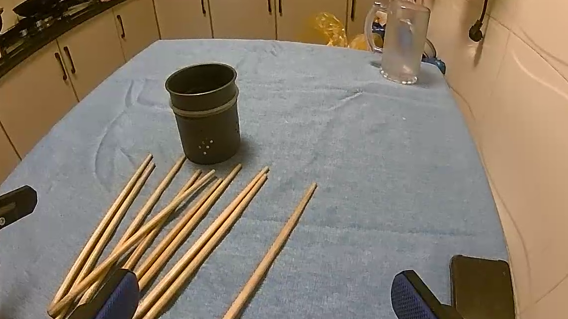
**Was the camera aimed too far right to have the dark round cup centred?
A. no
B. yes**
B

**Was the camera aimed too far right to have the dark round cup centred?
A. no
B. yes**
B

